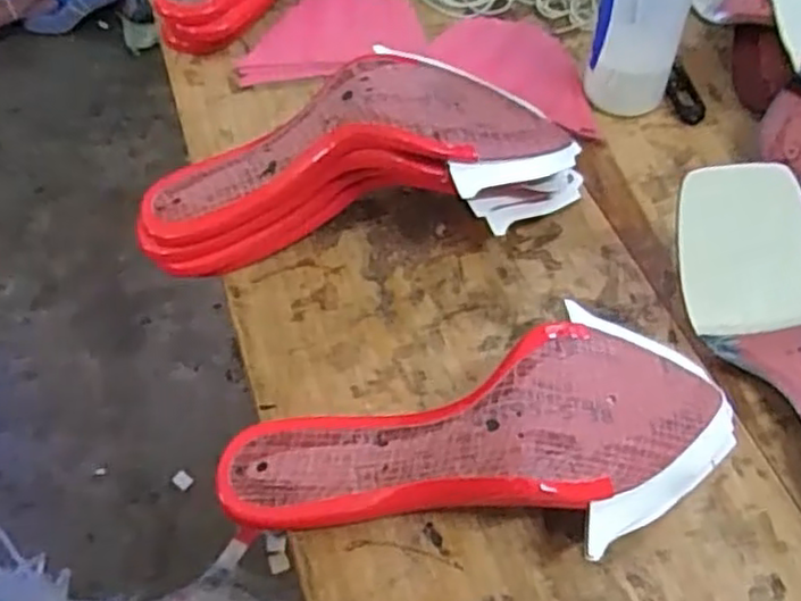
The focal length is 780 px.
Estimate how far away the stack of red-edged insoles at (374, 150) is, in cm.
46.3
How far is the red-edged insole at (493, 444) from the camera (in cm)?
36.8
